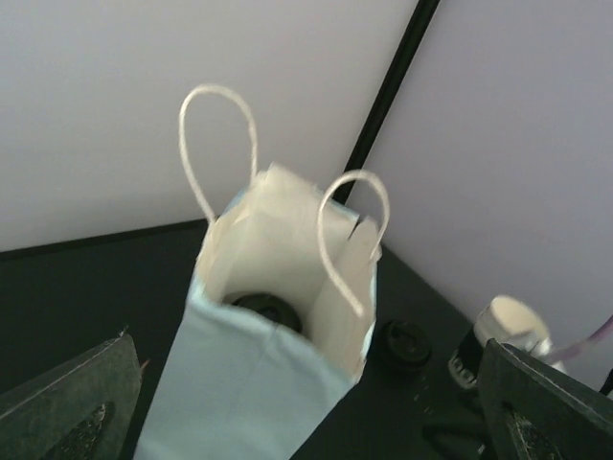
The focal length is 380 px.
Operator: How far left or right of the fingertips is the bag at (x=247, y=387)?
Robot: left 4.2 cm
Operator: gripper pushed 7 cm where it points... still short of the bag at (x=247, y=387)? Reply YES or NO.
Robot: YES
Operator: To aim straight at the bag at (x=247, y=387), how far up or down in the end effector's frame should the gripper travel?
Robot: down 13.1 cm
